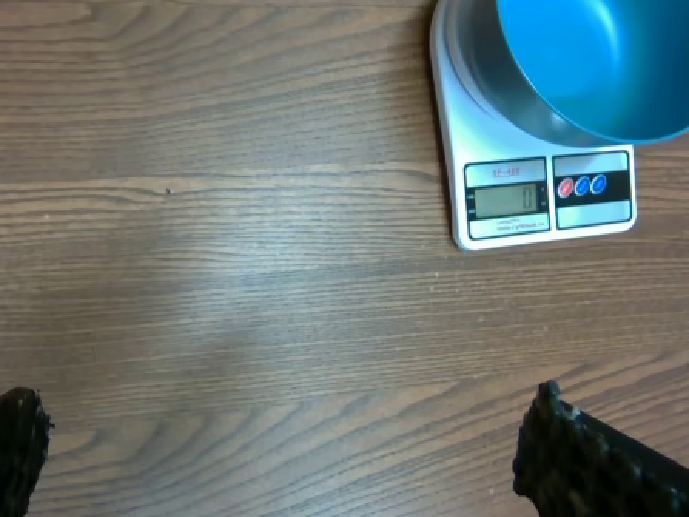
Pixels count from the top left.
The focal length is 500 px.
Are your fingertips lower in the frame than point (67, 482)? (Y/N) N
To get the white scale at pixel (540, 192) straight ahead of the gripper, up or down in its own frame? Down
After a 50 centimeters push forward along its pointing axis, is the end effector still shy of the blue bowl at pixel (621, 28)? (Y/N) N
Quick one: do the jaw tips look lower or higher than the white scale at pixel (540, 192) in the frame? Lower
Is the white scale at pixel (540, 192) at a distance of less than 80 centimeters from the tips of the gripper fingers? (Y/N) Y
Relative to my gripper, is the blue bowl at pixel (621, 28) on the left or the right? Right
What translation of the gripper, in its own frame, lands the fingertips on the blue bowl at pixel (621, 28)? Right by 24.3 centimeters; up by 5.2 centimeters; forward by 32.3 centimeters
